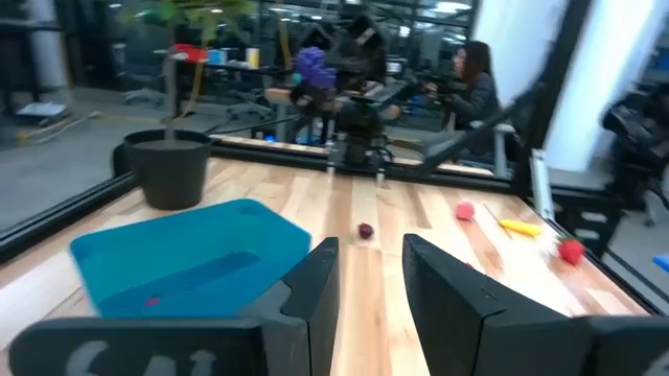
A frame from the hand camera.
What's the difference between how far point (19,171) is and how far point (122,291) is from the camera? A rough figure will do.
Close to 2.1 meters.

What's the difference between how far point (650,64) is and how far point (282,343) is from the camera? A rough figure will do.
Close to 4.1 meters.

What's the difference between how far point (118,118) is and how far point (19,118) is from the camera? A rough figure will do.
Close to 0.8 meters.

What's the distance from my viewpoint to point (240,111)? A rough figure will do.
Around 4.6 meters.

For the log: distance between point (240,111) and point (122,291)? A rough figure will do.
Roughly 4.6 meters in a straight line.

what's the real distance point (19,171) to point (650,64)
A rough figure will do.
The distance is about 6.6 meters.

